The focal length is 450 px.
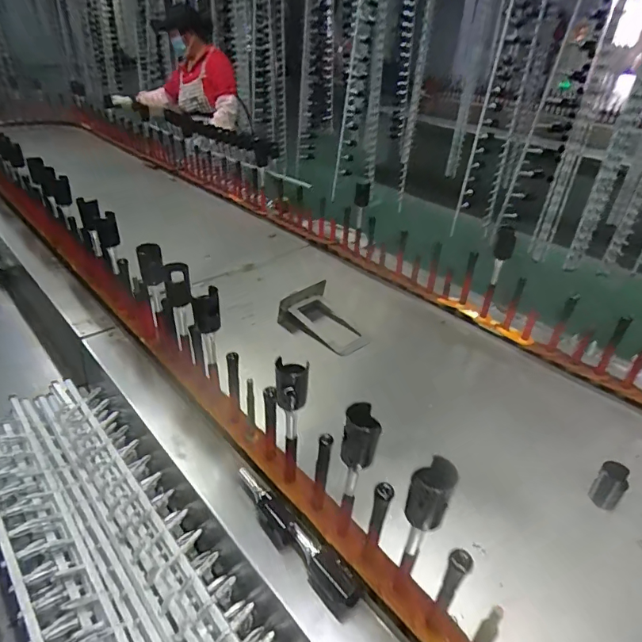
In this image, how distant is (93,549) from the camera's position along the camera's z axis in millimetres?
684

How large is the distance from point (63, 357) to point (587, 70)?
2.322 m

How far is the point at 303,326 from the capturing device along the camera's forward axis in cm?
107.3

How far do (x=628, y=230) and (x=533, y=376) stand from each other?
4.887 feet

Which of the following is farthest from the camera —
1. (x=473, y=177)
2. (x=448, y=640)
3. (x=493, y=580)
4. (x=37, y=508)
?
(x=473, y=177)

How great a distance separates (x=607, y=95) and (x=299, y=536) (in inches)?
81.11

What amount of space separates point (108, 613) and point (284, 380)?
0.418 meters

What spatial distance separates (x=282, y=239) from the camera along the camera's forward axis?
1.470 m

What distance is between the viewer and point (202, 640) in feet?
1.985

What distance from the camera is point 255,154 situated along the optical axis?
7.200 ft

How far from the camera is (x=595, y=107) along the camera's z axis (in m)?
1.871

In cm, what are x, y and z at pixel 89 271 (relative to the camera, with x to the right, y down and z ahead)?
(-56.7, -12.1, 110.5)

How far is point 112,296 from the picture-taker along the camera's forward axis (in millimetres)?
1012

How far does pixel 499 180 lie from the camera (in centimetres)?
229.4

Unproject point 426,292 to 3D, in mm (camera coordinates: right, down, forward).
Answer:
(278, -75, 1195)

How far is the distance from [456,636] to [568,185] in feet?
6.755

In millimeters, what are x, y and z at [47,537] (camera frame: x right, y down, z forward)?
(-426, 337, 702)

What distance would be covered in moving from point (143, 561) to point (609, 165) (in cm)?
217.7

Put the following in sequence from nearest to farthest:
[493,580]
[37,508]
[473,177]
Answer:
[493,580] < [37,508] < [473,177]

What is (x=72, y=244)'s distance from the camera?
3.822ft

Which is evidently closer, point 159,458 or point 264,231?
point 159,458

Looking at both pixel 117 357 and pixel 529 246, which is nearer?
pixel 117 357

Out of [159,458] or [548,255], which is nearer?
[159,458]
